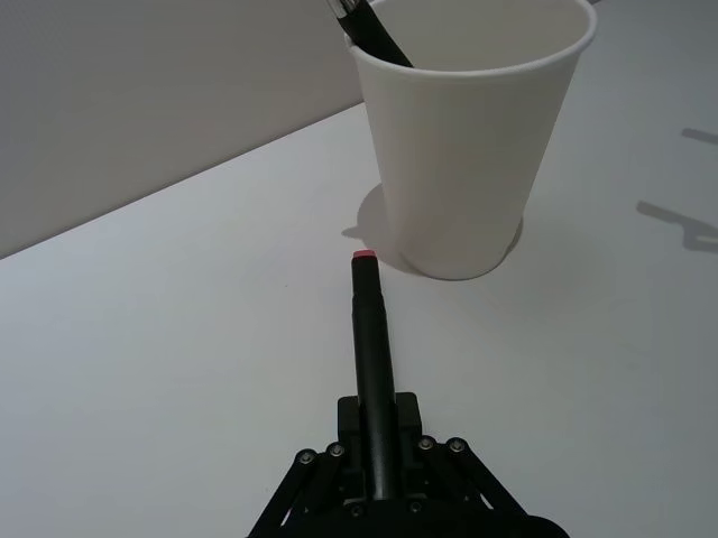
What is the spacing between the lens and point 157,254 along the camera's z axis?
255 millimetres

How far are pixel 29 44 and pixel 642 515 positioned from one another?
347mm

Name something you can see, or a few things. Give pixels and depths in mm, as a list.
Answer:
- black pen (370, 29): 144 mm
- white paper cup (472, 133): 152 mm

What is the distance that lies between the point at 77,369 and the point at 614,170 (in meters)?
0.322

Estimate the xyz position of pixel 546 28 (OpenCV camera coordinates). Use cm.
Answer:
(7.1, -9.0, 16.8)

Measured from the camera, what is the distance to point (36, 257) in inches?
10.06

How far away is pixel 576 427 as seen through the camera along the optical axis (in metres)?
0.173

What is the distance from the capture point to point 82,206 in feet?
0.950

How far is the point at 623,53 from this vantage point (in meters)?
0.385

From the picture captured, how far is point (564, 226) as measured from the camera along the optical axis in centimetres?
24.8

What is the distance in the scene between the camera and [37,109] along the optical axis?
0.247 metres

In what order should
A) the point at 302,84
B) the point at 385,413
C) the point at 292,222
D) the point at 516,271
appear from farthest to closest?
the point at 302,84 → the point at 292,222 → the point at 516,271 → the point at 385,413

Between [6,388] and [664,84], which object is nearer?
[6,388]

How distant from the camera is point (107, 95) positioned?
264 mm

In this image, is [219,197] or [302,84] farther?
[302,84]

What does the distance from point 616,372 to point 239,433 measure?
0.534 ft

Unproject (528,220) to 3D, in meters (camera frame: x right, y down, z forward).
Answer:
(0.097, -0.024, 0.254)

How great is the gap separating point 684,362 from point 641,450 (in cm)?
4.9
